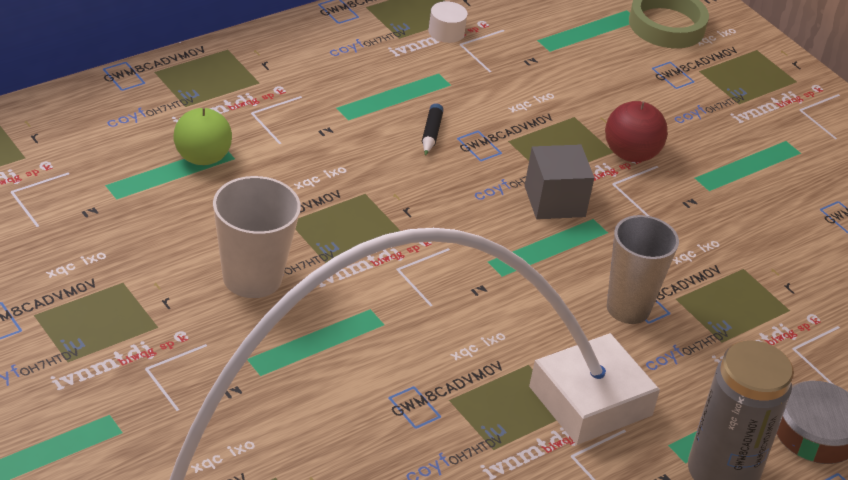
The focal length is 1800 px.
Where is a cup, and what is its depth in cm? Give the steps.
Location: (255, 251)
Edge pixels: (234, 292), (264, 177)
Span in the image = √((264 - 234)² + (292 - 177)²) = 119 px
True span ≈ 12.0 cm
Distance = focal length × true span / span in the image = 1800 × 12.0 / 119 = 181.5 cm
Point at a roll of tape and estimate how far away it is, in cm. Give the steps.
Location: (669, 33)
Edge pixels: (630, 24), (706, 24)
Span in the image = 706 - 630 = 76 px
True span ≈ 9.4 cm
Distance = focal length × true span / span in the image = 1800 × 9.4 / 76 = 222.6 cm
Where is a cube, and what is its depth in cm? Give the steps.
Location: (559, 181)
Edge pixels: (559, 145), (559, 217)
Span in the image = 217 - 145 = 72 px
True span ≈ 7.9 cm
Distance = focal length × true span / span in the image = 1800 × 7.9 / 72 = 197.5 cm
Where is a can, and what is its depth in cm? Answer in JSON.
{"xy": [816, 422], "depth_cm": 173.3}
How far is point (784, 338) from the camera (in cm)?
186.7
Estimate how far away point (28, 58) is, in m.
2.090
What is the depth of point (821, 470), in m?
1.735
